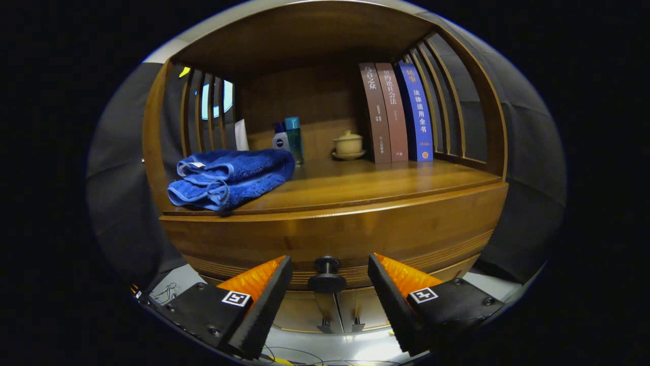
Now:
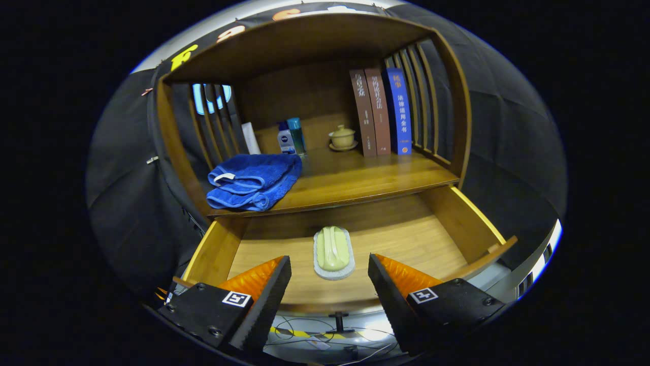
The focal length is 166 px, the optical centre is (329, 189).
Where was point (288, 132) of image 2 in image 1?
[285, 134]
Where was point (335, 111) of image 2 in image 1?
[341, 116]
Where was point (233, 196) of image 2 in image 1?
[192, 187]
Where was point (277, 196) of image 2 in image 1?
[248, 193]
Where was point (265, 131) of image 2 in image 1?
[260, 135]
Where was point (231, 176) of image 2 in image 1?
[200, 164]
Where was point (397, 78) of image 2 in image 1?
[411, 72]
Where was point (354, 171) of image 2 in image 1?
[360, 174]
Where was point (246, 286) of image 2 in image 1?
on the gripper
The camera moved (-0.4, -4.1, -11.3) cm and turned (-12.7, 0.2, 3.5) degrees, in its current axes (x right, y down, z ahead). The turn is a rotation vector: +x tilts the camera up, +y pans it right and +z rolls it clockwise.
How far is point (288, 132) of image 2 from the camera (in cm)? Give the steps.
Same point in image 1: (285, 134)
Lens distortion: too large to triangulate
Estimated depth: about 46.8 cm
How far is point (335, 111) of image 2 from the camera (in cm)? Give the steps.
Same point in image 1: (341, 116)
Lens distortion: too large to triangulate
Estimated depth: about 48.3 cm
